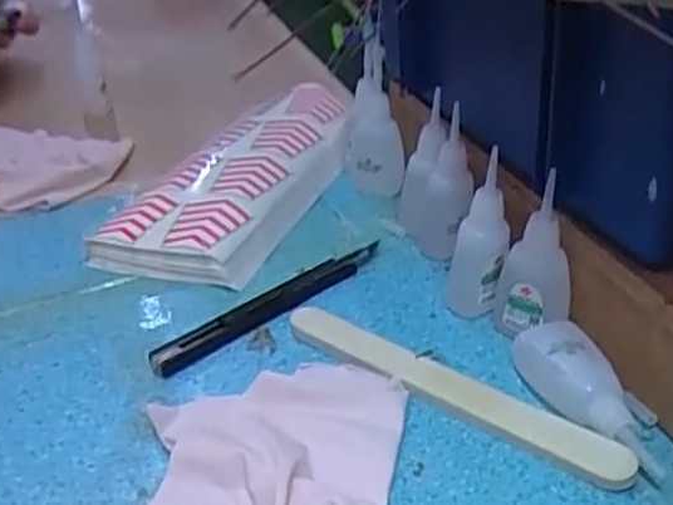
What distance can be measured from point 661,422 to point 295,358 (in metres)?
0.167

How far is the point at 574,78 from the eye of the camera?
315mm

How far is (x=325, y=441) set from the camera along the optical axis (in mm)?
328

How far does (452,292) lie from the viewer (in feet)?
1.310

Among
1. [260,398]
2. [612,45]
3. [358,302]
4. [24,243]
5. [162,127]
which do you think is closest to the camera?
[612,45]

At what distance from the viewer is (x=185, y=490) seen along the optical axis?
1.027ft

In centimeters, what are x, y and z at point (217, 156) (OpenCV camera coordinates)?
(-7.7, -6.2, 51.0)

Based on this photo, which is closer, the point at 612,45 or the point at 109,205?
the point at 612,45

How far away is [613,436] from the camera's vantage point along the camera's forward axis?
0.309 metres

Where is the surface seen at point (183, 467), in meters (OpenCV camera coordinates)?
(-0.062, 0.088, 0.321)

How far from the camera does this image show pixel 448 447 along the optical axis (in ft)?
1.062

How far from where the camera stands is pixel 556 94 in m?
0.322

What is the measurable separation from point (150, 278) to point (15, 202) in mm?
133

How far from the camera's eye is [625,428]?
0.308 meters

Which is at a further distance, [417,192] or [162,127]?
[162,127]

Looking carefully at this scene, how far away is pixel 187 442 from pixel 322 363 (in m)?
0.073

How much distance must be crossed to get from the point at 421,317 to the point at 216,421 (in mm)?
119

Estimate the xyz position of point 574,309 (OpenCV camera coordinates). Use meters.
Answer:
(0.113, 0.027, 0.367)

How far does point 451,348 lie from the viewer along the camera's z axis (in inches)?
14.73

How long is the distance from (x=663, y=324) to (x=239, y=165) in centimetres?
28.4

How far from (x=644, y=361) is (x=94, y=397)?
24.4cm

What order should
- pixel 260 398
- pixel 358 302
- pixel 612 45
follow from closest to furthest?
pixel 612 45 → pixel 260 398 → pixel 358 302

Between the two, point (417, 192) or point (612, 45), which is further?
point (417, 192)
